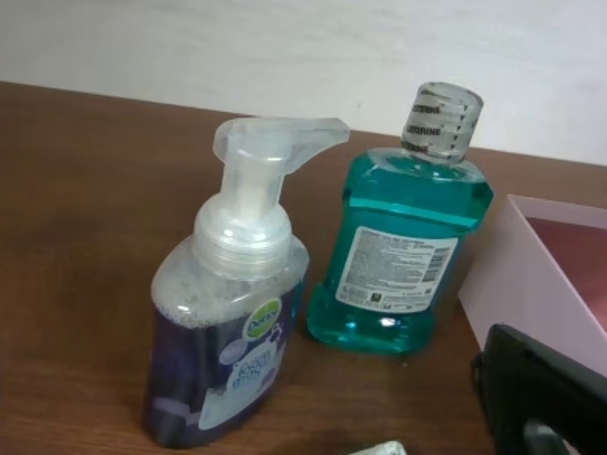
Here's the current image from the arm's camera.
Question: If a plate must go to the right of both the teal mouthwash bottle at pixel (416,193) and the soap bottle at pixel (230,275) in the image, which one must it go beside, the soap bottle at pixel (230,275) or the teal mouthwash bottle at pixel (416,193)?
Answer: the teal mouthwash bottle

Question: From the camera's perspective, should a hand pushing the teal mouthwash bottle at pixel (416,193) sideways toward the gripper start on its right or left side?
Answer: right

